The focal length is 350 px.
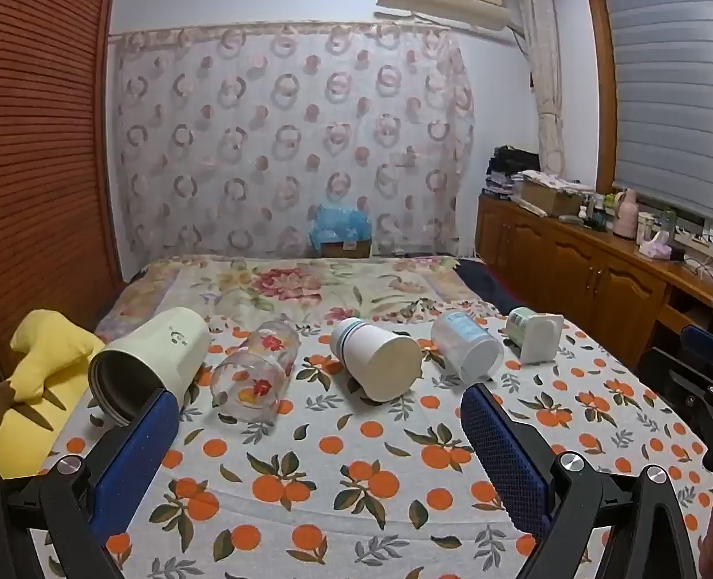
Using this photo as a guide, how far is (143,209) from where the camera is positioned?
6.330 ft

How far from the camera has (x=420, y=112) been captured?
2.034 metres

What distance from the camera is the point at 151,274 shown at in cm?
121.2

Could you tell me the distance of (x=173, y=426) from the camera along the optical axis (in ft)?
0.322

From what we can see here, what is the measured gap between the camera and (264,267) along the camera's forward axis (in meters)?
1.449

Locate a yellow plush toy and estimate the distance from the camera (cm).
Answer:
[35,394], 34.7 cm

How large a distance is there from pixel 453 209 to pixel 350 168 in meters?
0.746

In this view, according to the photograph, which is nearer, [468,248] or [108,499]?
[108,499]

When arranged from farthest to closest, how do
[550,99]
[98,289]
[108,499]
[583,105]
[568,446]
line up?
[550,99] > [583,105] > [98,289] > [568,446] > [108,499]

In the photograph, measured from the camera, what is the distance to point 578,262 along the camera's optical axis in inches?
57.40

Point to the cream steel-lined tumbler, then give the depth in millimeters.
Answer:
[150,365], 241 millimeters

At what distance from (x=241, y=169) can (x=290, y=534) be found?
2111 mm

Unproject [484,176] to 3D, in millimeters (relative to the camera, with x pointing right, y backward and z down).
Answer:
(922, -2295, -794)

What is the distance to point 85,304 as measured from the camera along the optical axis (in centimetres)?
91.1

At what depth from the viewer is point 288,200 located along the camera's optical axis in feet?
6.971

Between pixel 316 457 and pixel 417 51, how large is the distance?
236.1 cm

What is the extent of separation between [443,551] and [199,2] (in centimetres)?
260.9

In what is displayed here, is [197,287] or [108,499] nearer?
[108,499]

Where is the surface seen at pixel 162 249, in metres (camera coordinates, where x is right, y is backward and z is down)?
(-1.263, -2.055, -0.263)
